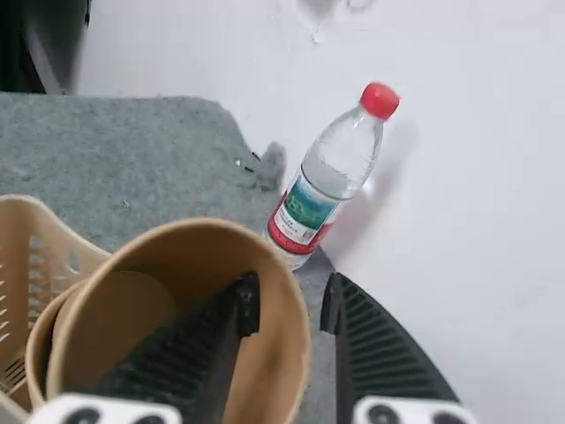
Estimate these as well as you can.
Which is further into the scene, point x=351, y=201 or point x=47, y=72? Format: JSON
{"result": "point x=47, y=72"}
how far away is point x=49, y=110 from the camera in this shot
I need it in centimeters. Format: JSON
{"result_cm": 48.5}
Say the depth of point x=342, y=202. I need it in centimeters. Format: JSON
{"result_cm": 38.4}
